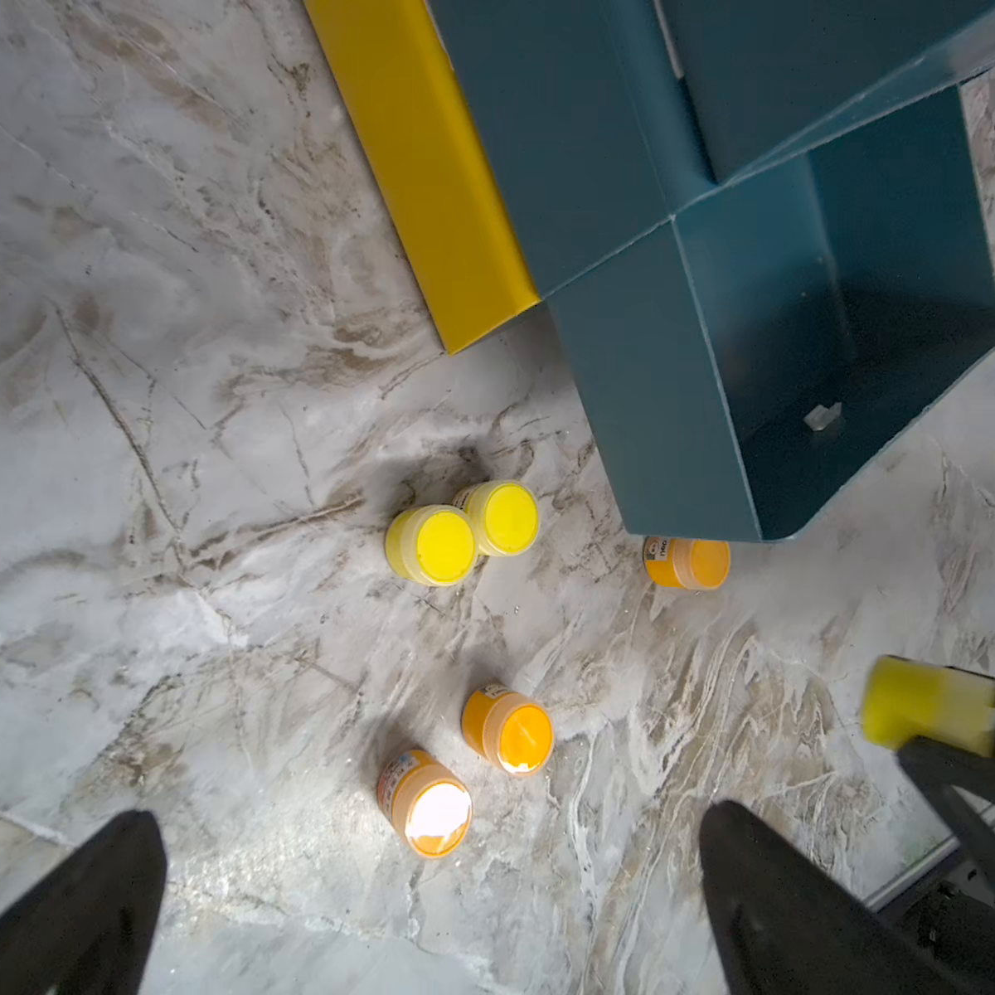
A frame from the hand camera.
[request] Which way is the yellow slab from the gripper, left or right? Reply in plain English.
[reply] I'm going with left.
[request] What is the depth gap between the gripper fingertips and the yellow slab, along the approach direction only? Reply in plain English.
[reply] Estimated 20.7 centimetres.
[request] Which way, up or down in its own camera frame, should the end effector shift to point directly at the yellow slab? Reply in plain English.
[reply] Go up.
